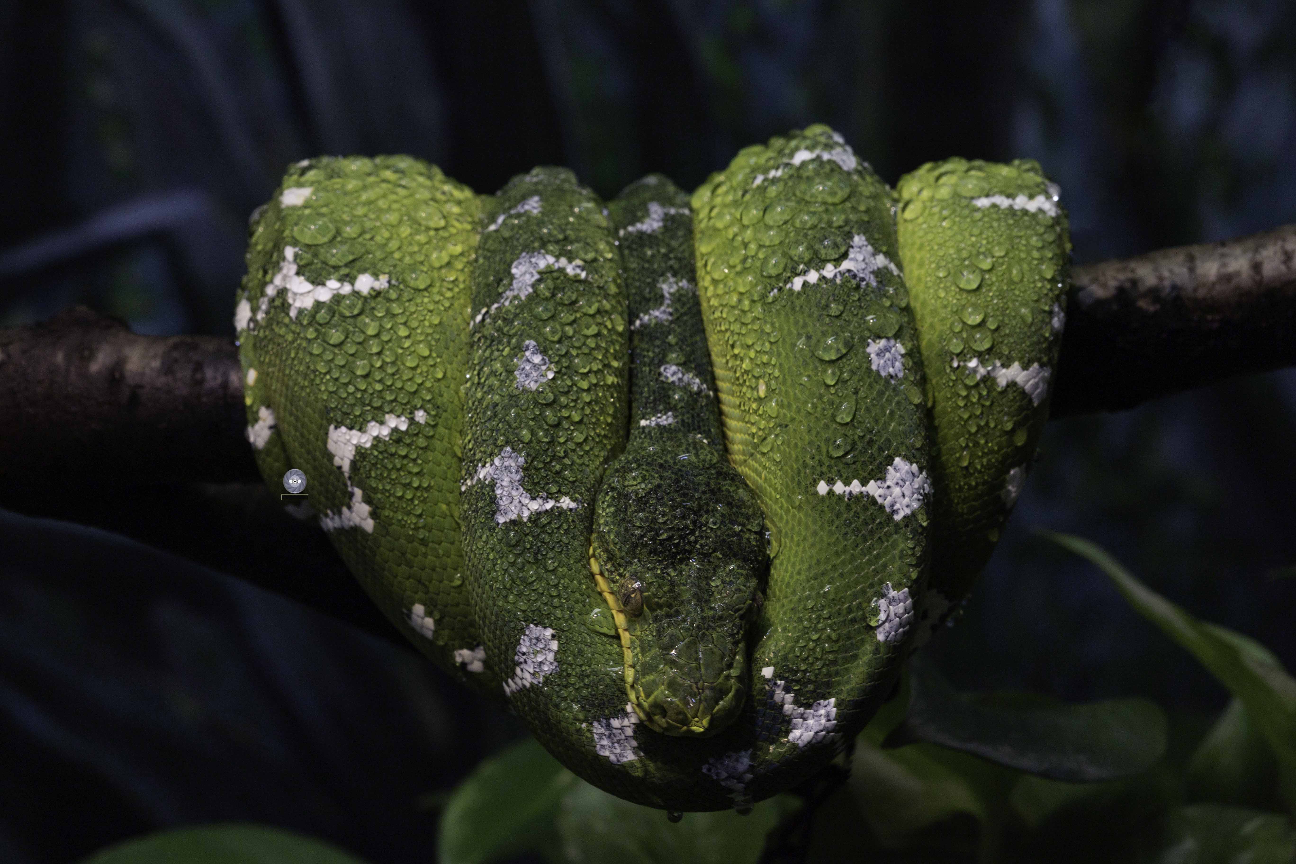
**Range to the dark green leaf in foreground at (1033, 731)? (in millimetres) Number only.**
211

